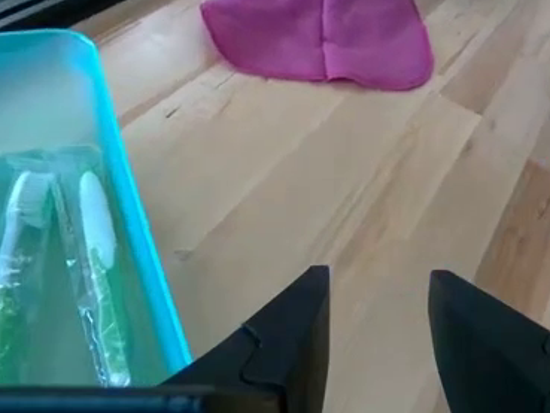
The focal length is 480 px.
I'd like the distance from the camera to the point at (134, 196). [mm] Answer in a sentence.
It's roughly 193 mm from the lens.
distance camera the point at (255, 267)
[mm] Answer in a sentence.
I'd say 255 mm.
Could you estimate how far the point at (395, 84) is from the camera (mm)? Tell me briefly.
Looks like 362 mm.
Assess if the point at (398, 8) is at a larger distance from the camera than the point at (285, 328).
yep
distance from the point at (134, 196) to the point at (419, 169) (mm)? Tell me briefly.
approx 192 mm
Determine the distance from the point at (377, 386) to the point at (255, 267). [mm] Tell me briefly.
Somewhere around 86 mm.
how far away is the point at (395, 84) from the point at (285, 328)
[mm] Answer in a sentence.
It's about 321 mm.
